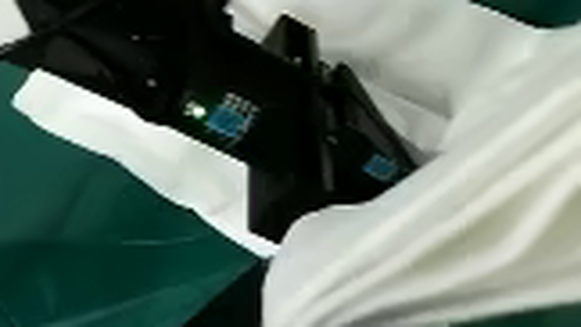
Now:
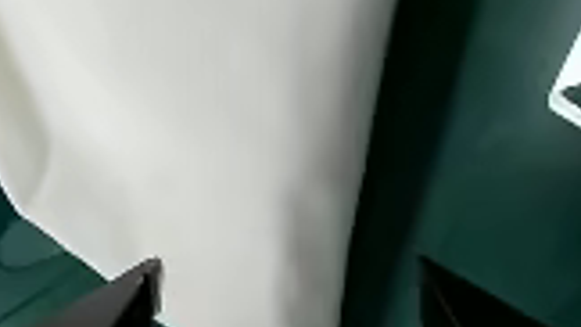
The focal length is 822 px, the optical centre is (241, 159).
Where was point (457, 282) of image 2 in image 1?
on the gripper
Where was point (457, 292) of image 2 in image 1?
on the gripper
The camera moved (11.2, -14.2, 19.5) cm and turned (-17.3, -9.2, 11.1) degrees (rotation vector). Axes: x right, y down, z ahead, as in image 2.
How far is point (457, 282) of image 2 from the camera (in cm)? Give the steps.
Match in image 1: it moves with the camera, so can't triangulate
Depth by eye ≈ 15.4 cm
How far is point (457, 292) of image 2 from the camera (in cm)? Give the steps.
Match in image 1: it moves with the camera, so can't triangulate
Depth by eye ≈ 14.8 cm
